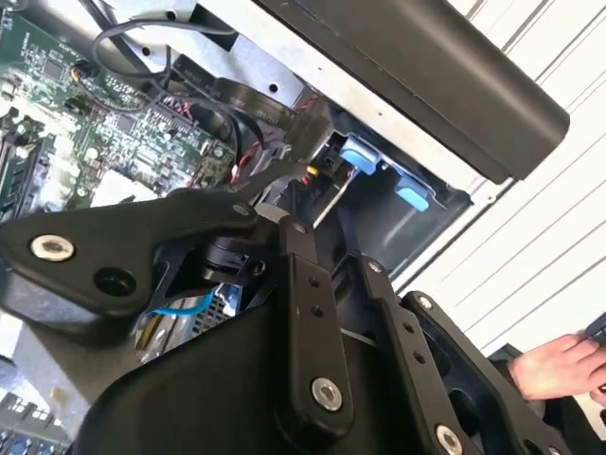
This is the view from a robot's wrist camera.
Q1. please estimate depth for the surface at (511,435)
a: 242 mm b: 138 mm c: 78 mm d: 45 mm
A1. c

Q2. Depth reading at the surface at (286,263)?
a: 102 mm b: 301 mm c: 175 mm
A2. a

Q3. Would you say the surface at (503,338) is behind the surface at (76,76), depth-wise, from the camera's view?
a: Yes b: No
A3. a

